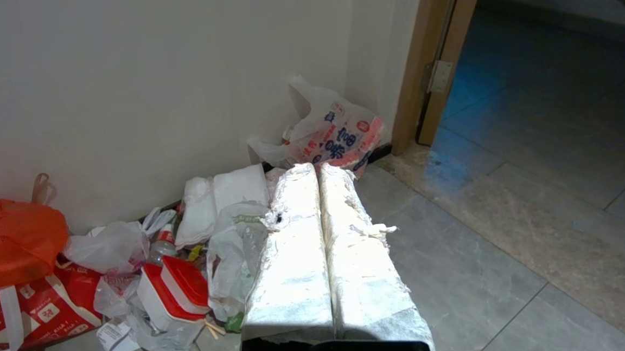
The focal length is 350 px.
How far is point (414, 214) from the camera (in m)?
1.055
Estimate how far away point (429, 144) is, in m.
1.291
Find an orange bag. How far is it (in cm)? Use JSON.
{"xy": [4, 239], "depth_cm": 62.4}
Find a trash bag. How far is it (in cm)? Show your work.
Pixel: (237, 239)
Opposite edges: (216, 318), (248, 202)
Size in pixels = sqrt((248 - 216)^2 + (318 - 202)^2) = 120 px
True size ≈ 25.9 cm
Depth = focal length * true size / size in pixels = 350 * 25.9 / 120 = 75.5 cm
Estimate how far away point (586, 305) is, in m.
0.835
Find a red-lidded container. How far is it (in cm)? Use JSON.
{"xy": [182, 277], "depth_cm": 81.9}
